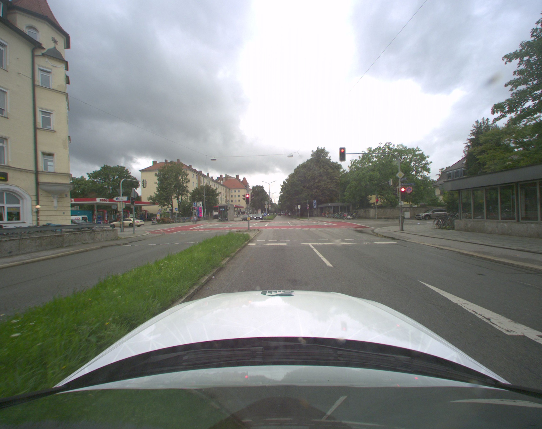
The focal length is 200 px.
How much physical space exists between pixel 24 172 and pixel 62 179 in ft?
7.03

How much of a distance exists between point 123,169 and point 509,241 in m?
85.8

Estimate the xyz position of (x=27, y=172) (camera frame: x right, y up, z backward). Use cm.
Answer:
(-1933, 315, -1585)

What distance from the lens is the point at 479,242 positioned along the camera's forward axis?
841 cm

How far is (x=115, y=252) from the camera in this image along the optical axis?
929 centimetres

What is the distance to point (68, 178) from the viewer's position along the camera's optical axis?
58.3 feet

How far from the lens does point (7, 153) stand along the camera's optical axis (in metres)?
14.9

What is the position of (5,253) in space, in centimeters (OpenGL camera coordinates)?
(-1111, -164, -836)

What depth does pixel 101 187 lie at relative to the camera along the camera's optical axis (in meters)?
64.7

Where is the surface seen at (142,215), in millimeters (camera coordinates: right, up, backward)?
(-38537, -552, -58925)

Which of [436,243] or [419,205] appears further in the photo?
[419,205]

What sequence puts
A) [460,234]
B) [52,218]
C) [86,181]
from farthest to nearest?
1. [86,181]
2. [52,218]
3. [460,234]

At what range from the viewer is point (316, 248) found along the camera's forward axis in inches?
327

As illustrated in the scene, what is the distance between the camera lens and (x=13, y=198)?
49.6ft

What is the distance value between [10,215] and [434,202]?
1994 inches

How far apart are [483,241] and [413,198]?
1133 inches

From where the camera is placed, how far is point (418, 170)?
33.6 meters

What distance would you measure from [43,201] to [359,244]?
24.6 metres

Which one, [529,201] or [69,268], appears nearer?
[69,268]

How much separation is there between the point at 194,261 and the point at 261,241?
6.05 metres

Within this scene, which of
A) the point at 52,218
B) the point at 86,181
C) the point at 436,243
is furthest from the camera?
the point at 86,181

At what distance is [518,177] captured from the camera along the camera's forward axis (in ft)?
28.4

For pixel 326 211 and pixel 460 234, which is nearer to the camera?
pixel 460 234
